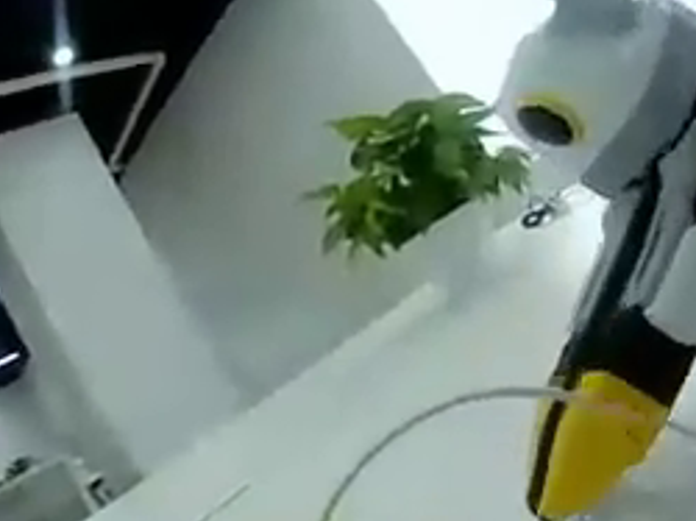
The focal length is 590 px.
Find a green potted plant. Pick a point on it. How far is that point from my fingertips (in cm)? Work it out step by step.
Where the fingertips would meet: at (288, 505), depth ≈ 12.4 cm
Green potted plant: at (427, 160), depth ≈ 90.3 cm
Ahead = object depth − fingertip depth = 90.3 − 12.4 = 77.9 cm
Right of the fingertips ≈ 20.2 cm
Down from the fingertips ≈ -23.6 cm
Straight-line distance = √(ahead² + right² + down²) = √(77.9² + 20.2² + (-23.6)²) = 83.9 cm
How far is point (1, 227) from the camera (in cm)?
269.9
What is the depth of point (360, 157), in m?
0.951
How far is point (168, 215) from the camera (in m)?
4.155
